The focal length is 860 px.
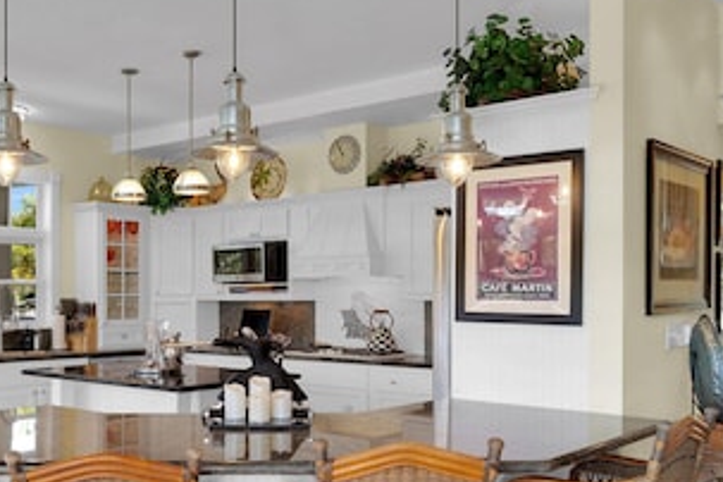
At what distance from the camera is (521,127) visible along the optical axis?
3.85 m

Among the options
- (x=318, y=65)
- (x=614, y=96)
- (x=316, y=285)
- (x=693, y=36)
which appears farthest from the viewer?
(x=316, y=285)

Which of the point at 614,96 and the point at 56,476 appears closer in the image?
the point at 56,476

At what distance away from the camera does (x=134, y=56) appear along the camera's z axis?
516cm

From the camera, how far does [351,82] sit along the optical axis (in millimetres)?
5935

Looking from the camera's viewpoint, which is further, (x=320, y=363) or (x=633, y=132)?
(x=320, y=363)

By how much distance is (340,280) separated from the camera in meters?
7.01

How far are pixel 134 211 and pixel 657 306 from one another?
4.94 m

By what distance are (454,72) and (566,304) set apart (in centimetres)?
109

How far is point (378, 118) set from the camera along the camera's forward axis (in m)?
6.49

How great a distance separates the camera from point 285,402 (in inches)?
115

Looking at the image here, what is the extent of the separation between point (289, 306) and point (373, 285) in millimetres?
979

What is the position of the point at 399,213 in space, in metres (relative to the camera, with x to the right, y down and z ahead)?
(0.26, -0.20, 6.45)

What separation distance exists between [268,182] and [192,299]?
1.25 meters

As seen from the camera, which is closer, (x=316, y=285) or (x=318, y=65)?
(x=318, y=65)

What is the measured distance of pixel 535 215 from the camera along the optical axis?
148 inches

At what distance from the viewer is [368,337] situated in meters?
6.67

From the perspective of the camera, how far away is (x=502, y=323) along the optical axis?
3.84 m

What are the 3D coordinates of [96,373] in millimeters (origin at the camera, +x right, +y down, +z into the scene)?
(-1624, 812, 5093)

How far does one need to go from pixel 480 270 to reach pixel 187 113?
3.55m

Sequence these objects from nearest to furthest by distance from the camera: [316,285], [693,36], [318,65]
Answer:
[693,36], [318,65], [316,285]

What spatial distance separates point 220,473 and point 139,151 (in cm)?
575

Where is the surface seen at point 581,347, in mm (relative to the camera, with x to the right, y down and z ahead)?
(873, 435, 3644)
